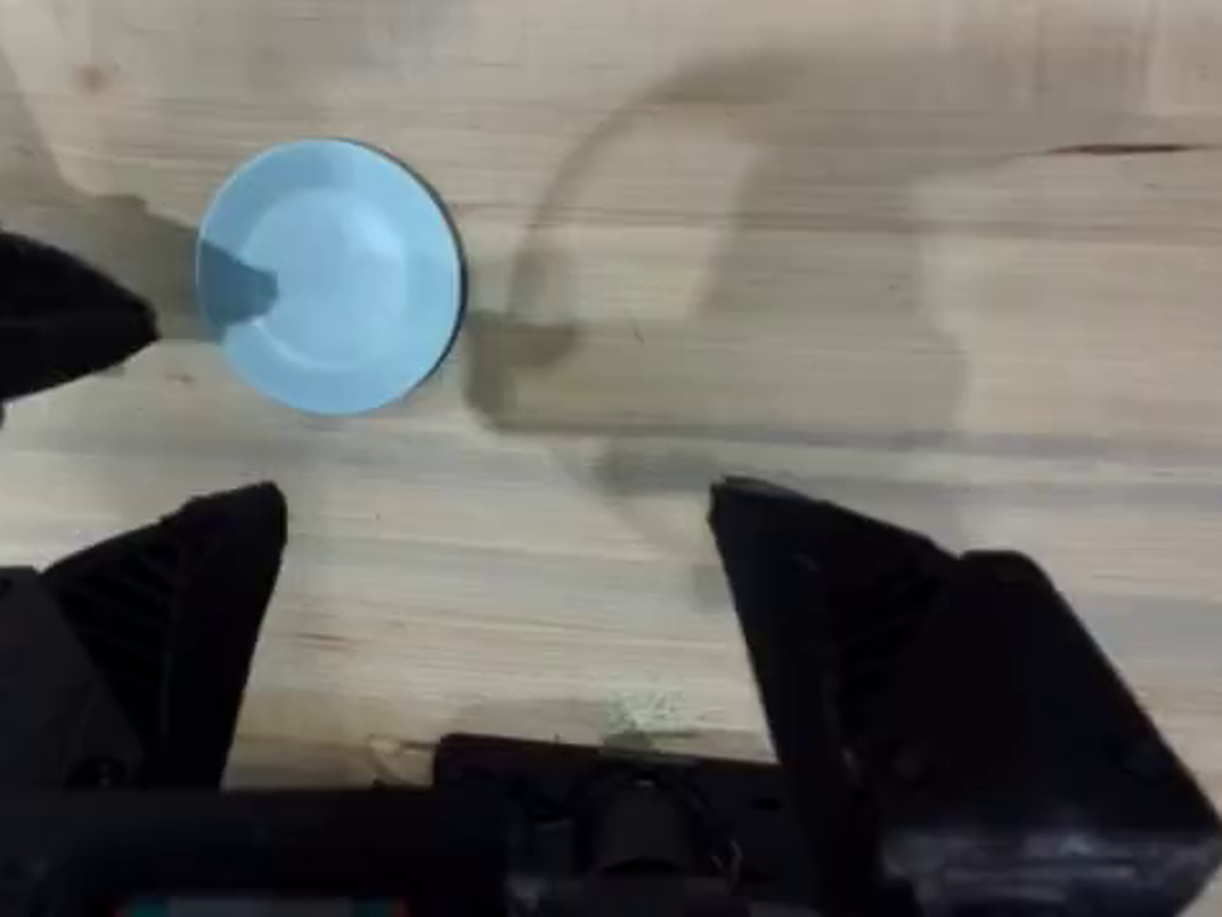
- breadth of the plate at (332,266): 4.6 in
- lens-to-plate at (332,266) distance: 15.4 in
